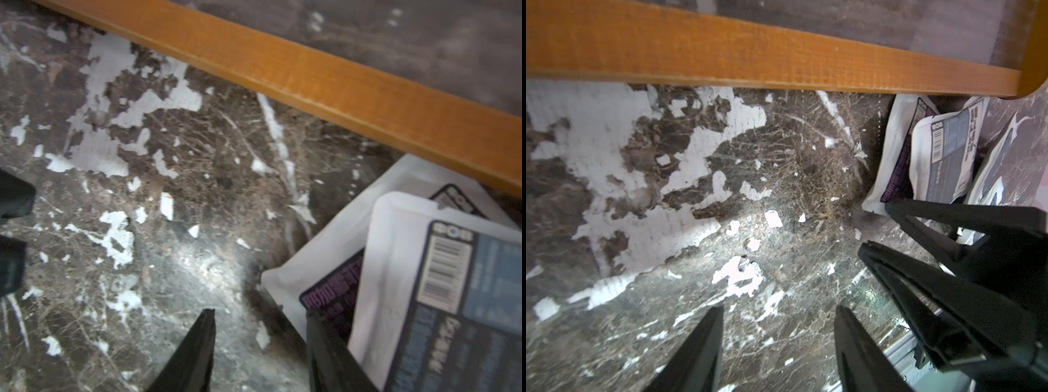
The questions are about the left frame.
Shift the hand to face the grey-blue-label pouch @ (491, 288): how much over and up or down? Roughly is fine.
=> Right 3in, up 1in
